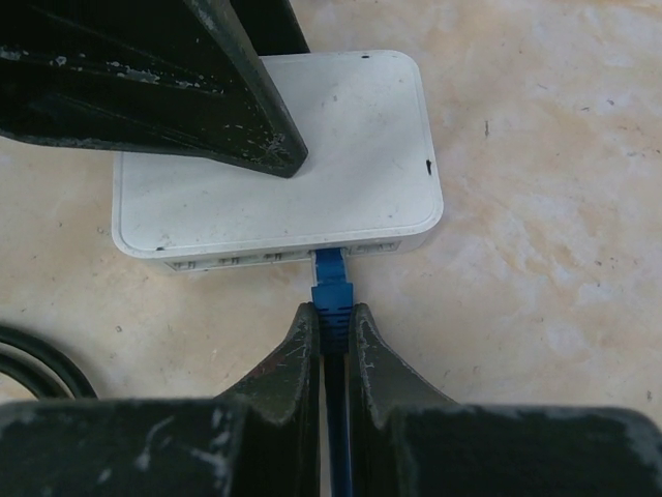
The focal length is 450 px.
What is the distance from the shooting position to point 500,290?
15.7cm

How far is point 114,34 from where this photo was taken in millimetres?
105

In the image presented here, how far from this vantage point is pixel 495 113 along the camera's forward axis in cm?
17.7

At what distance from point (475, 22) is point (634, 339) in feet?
0.467

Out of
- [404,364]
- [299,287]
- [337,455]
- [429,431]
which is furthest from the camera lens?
[299,287]

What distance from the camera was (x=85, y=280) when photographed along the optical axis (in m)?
0.156

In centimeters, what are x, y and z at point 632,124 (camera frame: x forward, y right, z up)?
(17.7, 12.4, 5.1)

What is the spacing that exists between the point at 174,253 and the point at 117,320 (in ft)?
0.121

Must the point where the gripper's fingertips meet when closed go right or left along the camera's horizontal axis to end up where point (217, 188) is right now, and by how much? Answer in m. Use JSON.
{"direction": "left", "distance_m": 0.039}

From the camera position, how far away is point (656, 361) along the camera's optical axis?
150mm

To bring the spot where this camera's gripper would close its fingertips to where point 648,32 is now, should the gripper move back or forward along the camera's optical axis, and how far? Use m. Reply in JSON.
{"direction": "forward", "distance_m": 0.041}

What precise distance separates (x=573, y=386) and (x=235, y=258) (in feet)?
0.401

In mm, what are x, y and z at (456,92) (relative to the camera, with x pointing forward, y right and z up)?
(179, 51, 63)

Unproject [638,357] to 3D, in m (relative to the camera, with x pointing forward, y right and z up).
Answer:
(0.150, 0.108, -0.038)

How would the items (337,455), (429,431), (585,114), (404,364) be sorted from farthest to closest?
(585,114), (337,455), (404,364), (429,431)

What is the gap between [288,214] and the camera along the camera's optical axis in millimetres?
142

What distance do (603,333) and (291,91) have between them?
0.138m

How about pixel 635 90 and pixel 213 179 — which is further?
pixel 635 90

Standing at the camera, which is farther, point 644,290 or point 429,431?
point 644,290

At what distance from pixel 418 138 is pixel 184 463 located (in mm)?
135

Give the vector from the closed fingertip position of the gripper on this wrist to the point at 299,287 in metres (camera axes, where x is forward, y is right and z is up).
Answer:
(0.007, -0.014, 0.008)

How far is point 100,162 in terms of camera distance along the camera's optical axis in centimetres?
16.8

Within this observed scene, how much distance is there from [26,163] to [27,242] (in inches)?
1.22

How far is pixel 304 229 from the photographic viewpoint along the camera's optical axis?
141mm

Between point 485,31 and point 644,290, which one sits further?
point 485,31

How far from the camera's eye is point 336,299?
0.142 metres

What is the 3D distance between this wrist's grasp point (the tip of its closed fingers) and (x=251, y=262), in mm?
35
